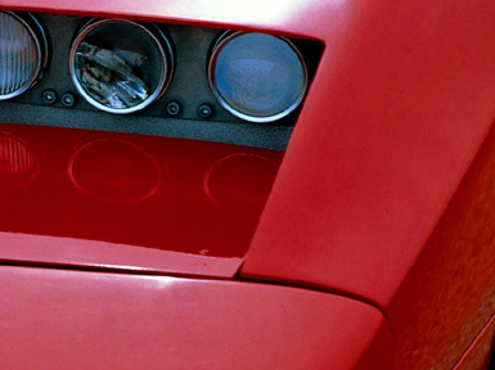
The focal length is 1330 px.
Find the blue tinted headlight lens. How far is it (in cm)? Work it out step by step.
Position in the image: (257, 76)
Endpoints: (211, 54), (302, 96)
Apparent span = sqrt((302 - 211)^2 + (96 - 54)^2) = 100 px
Physical span: about 9.1 cm
Depth = focal length * physical span / apparent span = 1330 * 9.1 / 100 = 121.0 cm
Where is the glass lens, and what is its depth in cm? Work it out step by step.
Position in the image: (118, 66)
Endpoints: (77, 39), (158, 93)
Apparent span = sqrt((158 - 77)^2 + (93 - 39)^2) = 97 px
Physical span: about 8.9 cm
Depth = focal length * physical span / apparent span = 1330 * 8.9 / 97 = 122.0 cm
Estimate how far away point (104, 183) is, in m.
1.189
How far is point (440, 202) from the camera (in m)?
1.100
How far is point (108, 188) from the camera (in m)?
1.182
